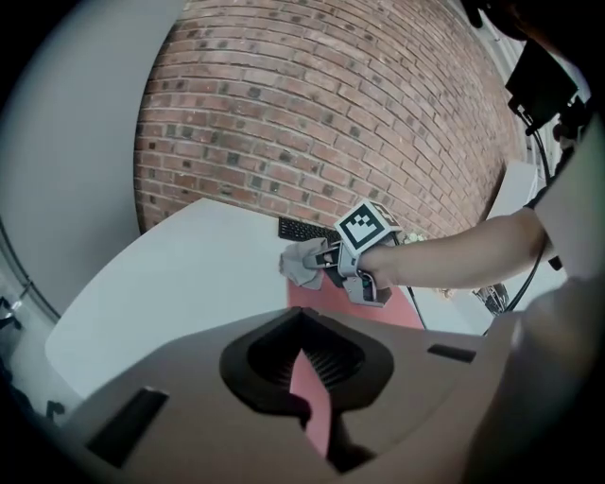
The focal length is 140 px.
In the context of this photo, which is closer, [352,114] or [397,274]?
[397,274]

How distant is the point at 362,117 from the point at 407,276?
0.532 meters

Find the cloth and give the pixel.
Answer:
(298, 263)

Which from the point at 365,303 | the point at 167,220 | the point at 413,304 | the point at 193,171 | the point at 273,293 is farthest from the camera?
the point at 193,171

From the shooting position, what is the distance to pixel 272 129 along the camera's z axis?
1.298ft

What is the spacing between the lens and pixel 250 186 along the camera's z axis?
48.6cm

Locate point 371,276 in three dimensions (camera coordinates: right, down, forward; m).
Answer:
(0.115, 0.060, 0.209)

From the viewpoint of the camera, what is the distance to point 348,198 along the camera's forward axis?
545 millimetres

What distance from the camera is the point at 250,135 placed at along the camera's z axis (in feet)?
1.300

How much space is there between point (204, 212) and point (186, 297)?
31.0 centimetres

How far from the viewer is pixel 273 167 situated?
462 millimetres

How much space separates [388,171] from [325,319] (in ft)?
2.062

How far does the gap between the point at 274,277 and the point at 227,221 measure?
240 millimetres

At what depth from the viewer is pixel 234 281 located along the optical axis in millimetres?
243

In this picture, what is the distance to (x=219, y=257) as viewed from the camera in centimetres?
27.5

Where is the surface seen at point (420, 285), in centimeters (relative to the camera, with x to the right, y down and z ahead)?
(17.6, 6.7, 16.6)

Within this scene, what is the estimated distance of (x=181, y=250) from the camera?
0.802 feet

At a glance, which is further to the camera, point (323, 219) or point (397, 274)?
point (323, 219)
